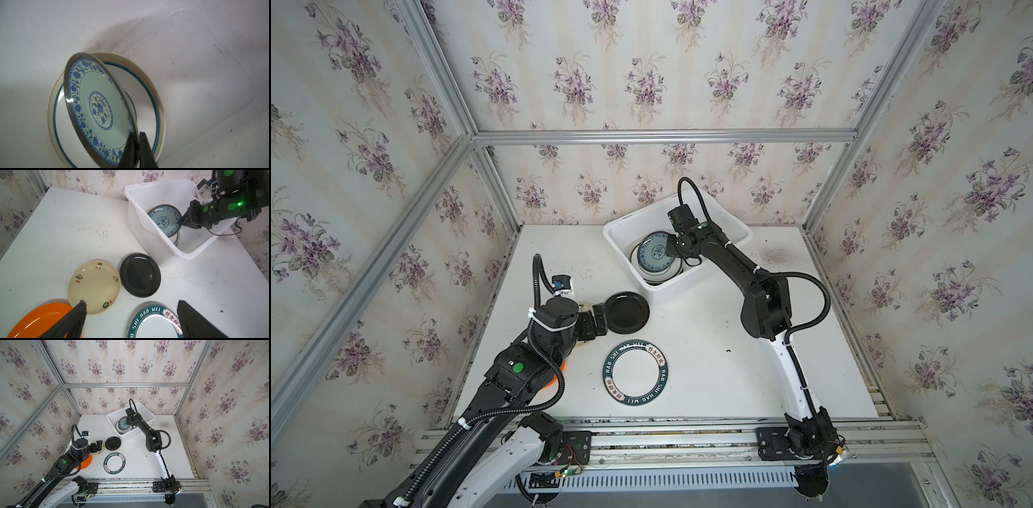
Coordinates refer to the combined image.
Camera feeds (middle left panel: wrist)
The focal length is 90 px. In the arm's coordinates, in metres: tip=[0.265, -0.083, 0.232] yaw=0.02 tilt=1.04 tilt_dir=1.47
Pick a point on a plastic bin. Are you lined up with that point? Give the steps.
Plastic bin: pixel (139, 228)
Where the gripper would land if lowered straight down: (117, 313)
Error right in the picture ≈ 0.062 m
Error up in the picture ≈ 0.265 m
Picture right, in the arm's axes = (cos(yaw), sin(yaw)) = (cos(0.02), sin(0.02)) = (1.000, 0.020)
Picture up, in the arm's axes = (-sin(yaw), cos(yaw)) = (-0.020, 1.000)
Move = error right · picture right + error up · picture up = 0.062 · (1.000, 0.020) + 0.265 · (-0.020, 1.000) = (0.057, 0.266) m
Target = tip + move = (0.265, -0.083) + (0.057, 0.266) = (0.322, 0.183) m
Length of the move = √(0.057² + 0.266²) = 0.272 m
Lined up (within 0.02 m)? 0.272 ≥ 0.02, so no
